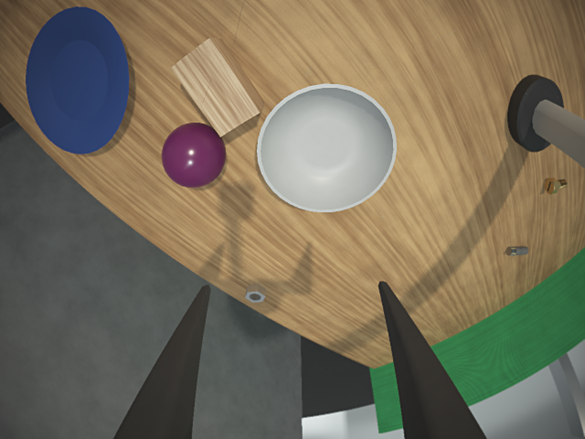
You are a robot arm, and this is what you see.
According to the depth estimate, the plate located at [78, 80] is 17 centimetres from the camera.
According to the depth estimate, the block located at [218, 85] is 17 centimetres from the camera.
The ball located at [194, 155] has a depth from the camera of 18 centimetres.
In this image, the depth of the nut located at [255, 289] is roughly 35 centimetres.
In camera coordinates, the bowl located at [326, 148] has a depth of 23 centimetres.
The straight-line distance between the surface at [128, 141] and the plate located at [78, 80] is 9 centimetres.
